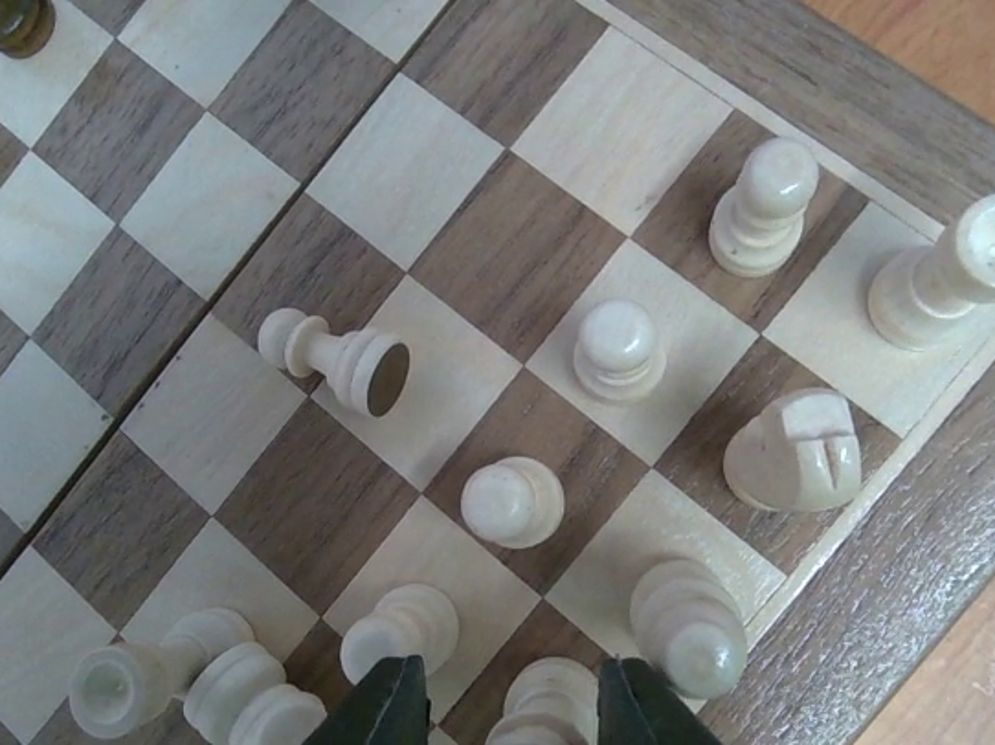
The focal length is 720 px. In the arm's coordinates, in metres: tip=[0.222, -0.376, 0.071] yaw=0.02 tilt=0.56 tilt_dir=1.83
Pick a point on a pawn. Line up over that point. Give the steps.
Pawn: at (362, 366)
Where the gripper would land: (514, 702)
Gap right in the image: about -0.028 m
Gap up in the image: about 0.051 m
Image right, in the arm's axes = (cos(yaw), sin(yaw)) = (cos(0.02), sin(0.02)) = (1.000, 0.020)
Image up, in the arm's axes = (-sin(yaw), cos(yaw)) = (-0.020, 1.000)
Move = gap right * image right + gap up * image up = -0.028 * (1.000, 0.020) + 0.051 * (-0.020, 1.000) = (-0.029, 0.050) m
New position = tip + move = (0.222, -0.376) + (-0.029, 0.050) = (0.193, -0.326) m
Length of the move = sqrt((-0.029)^2 + 0.050^2) = 0.058 m
Already lined up (within 0.02 m)? 0.058 >= 0.02, so no
